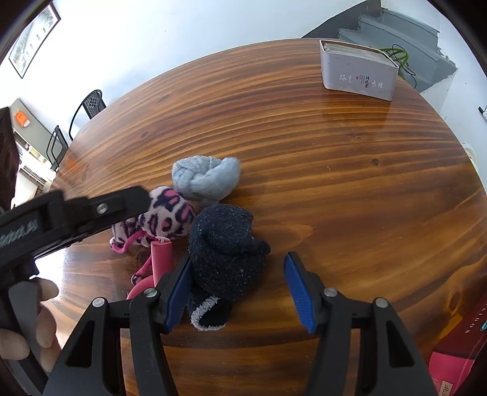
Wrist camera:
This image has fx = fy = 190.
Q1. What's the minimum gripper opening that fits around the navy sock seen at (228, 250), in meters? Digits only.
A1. 0.044

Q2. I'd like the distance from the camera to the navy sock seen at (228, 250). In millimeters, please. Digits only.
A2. 101

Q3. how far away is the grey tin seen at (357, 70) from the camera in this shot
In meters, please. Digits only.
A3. 0.152

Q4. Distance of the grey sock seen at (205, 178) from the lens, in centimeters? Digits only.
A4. 13.2

